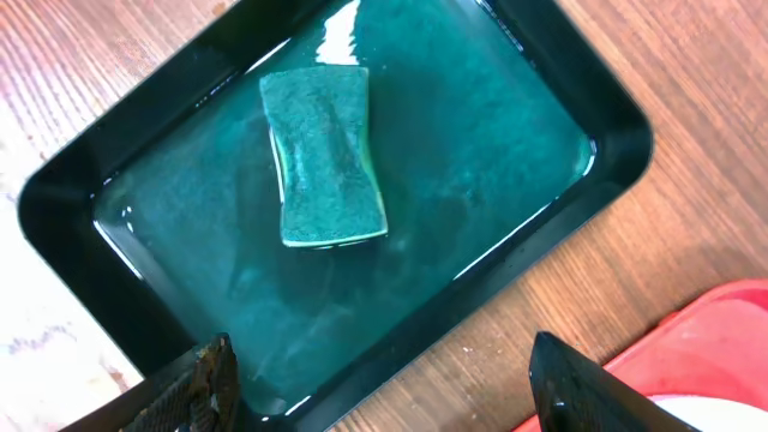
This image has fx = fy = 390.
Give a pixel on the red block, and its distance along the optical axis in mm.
I don't see a red block.

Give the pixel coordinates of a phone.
The camera can't see the phone from here.

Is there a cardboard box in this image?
No

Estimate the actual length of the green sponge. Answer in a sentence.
It measures roughly 91 mm.

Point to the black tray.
(624,132)

